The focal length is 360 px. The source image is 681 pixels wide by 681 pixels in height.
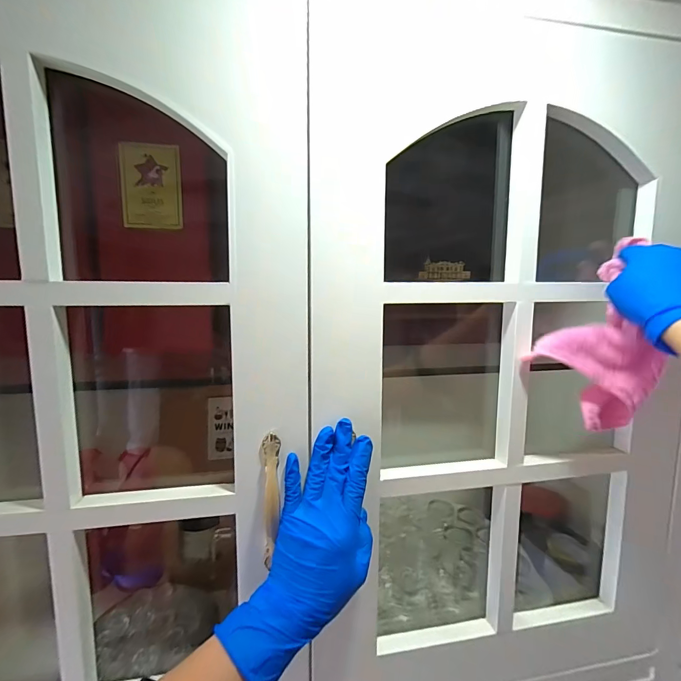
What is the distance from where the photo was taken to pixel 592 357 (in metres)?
0.38

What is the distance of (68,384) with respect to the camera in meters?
0.32

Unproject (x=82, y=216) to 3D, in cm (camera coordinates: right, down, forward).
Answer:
(-30.4, -14.7, 41.5)

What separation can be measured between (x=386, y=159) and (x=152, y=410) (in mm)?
442

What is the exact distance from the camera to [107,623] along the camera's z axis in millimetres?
474

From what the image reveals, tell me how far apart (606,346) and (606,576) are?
32.5 cm

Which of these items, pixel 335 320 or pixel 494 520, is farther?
pixel 494 520

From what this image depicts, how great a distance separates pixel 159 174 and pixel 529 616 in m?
0.72

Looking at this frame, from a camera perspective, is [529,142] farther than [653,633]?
No

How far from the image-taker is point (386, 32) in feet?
1.24

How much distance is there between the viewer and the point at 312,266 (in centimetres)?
33.6

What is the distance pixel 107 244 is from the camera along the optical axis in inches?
17.93

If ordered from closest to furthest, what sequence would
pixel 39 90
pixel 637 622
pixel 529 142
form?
pixel 39 90, pixel 529 142, pixel 637 622

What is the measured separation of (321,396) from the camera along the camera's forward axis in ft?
1.18

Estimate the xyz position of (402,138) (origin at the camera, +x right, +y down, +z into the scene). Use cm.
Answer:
(5.9, -19.2, 33.8)

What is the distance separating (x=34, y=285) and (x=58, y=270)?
0.096ft

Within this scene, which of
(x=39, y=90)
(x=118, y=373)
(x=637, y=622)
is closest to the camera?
(x=39, y=90)

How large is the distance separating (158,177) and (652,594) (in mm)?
820

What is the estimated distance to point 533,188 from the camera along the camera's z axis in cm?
37.2

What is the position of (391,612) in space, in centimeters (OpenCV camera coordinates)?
(7.1, 38.3, 53.2)

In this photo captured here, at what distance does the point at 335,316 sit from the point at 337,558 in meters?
0.21

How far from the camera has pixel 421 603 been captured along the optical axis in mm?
544

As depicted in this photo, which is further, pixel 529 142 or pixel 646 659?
pixel 646 659
